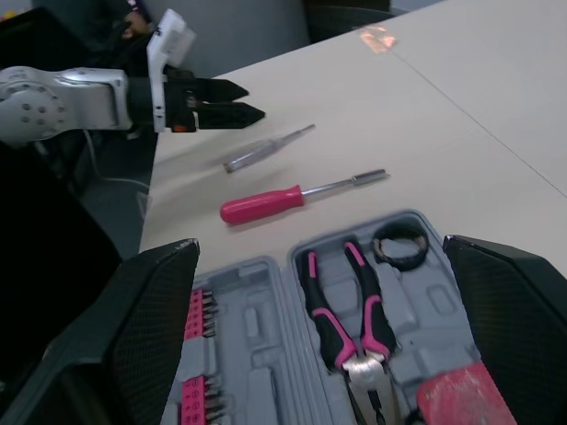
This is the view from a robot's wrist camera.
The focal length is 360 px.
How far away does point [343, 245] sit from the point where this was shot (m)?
Looks like 0.300 m.
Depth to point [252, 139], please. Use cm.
Depth: 48.7 cm.
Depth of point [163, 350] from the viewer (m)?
The depth is 0.075 m.
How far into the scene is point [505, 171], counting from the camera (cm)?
Roughly 33.4 cm from the viewpoint.
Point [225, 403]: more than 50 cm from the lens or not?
No.
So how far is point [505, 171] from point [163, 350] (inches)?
Straight line: 14.0 in.
